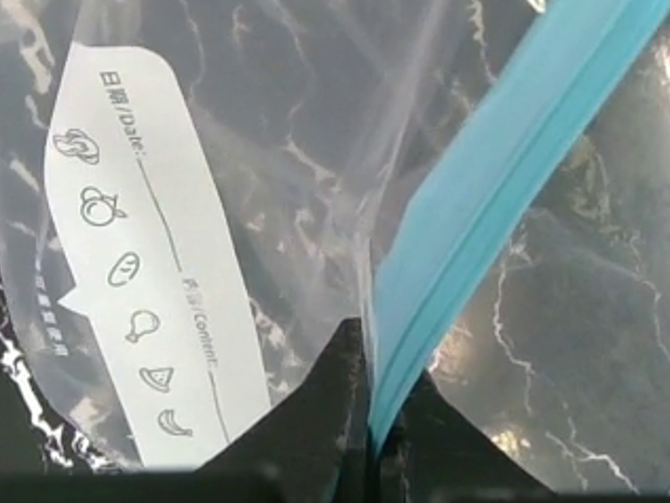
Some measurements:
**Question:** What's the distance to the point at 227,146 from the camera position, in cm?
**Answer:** Approx. 30.8cm.

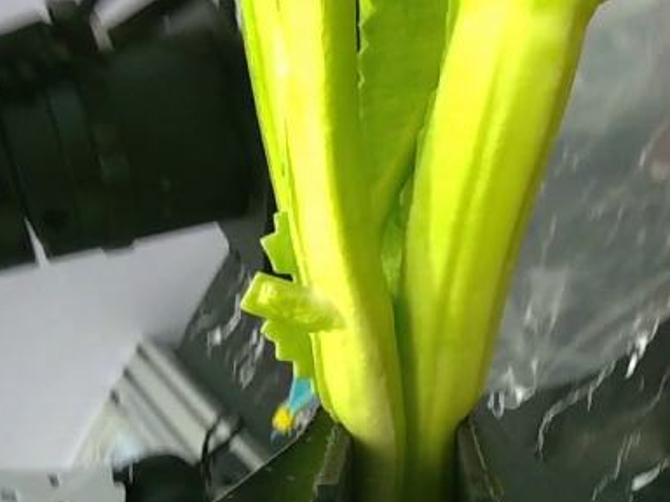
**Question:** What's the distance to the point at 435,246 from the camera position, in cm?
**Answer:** Approx. 9.9cm.

